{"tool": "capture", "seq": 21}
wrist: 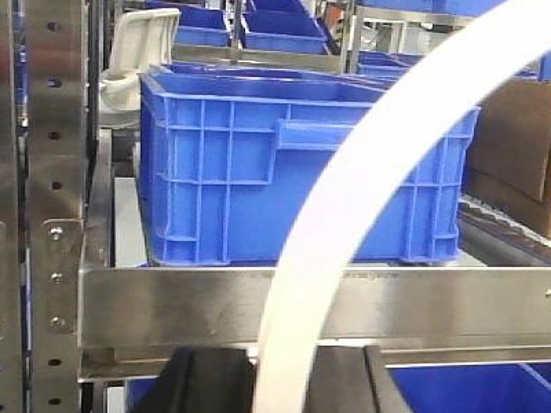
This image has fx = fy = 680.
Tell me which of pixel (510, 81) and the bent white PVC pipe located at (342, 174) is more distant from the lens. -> Pixel (510, 81).
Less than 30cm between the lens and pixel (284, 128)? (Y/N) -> N.
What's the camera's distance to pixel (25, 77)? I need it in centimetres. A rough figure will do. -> 58cm.
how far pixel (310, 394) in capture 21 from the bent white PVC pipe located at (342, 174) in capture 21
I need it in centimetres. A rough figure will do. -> 3cm.
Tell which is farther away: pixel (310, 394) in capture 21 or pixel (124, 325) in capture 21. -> Pixel (124, 325) in capture 21.
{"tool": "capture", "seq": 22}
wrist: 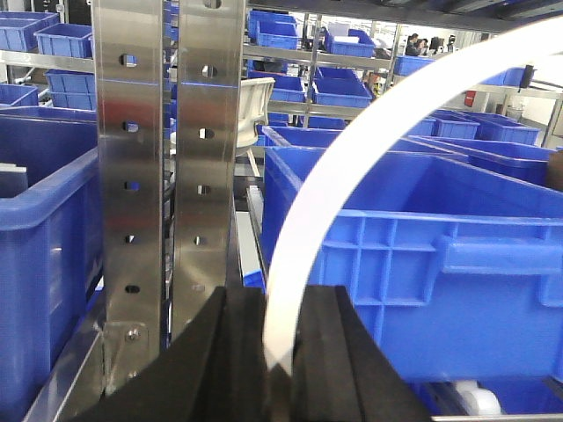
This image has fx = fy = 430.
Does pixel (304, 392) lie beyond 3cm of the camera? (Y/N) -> Y.
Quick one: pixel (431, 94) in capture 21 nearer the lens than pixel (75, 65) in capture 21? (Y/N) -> Y.
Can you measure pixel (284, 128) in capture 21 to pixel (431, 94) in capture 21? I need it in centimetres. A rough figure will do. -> 53cm.
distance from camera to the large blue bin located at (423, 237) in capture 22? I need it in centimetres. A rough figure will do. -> 35cm.
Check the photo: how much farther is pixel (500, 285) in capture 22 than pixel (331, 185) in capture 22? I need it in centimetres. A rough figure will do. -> 27cm.
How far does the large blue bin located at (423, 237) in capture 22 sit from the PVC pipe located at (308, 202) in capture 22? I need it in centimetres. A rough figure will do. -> 27cm.
